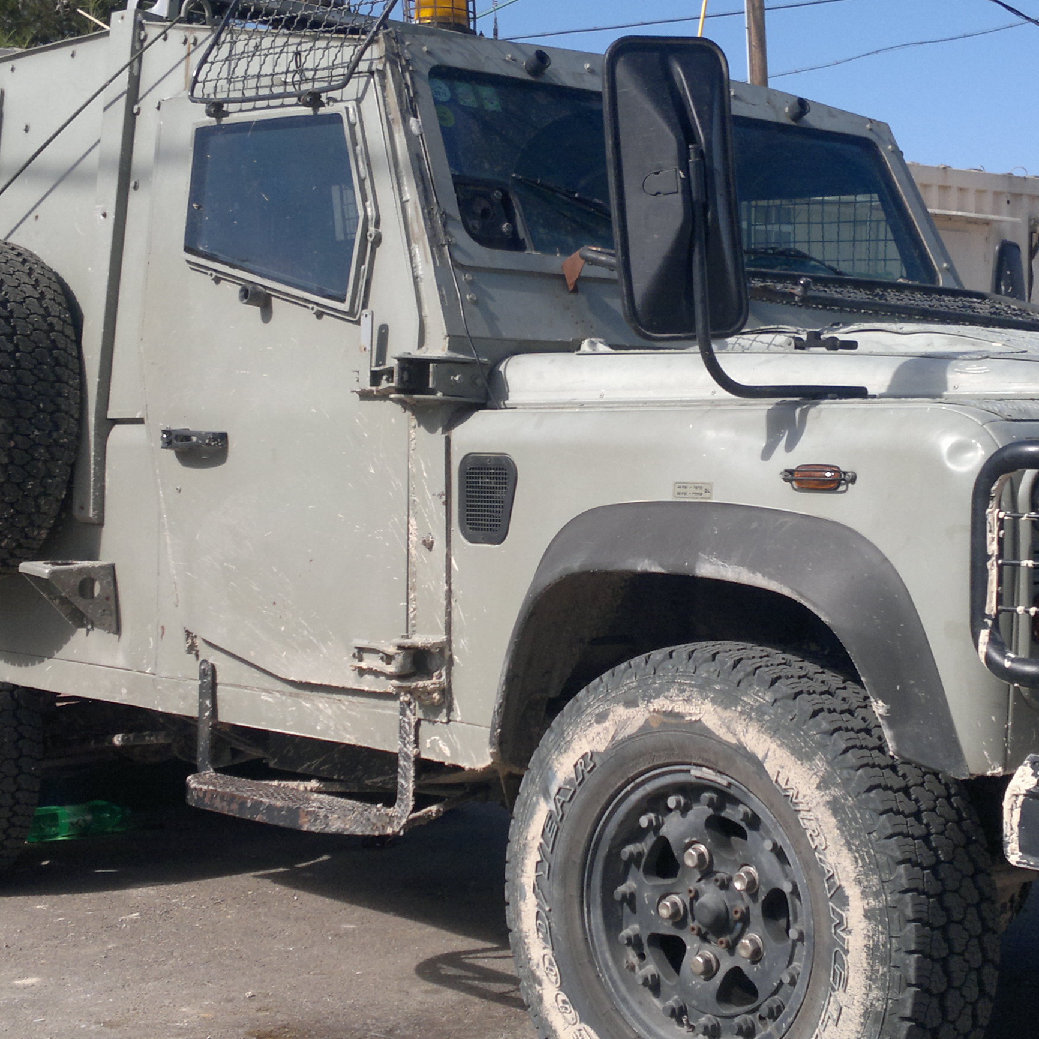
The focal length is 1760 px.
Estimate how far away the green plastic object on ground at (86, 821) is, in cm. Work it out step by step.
Edge pixels: (30, 825), (130, 815)
Real span ≈ 34.6 cm
Span in pixels = √((130 − 30)² + (825 − 815)²) = 100 px
Distance from the camera = focal length × real span ÷ span in pixels = 1760 × 34.6 ÷ 100 = 609.0 cm
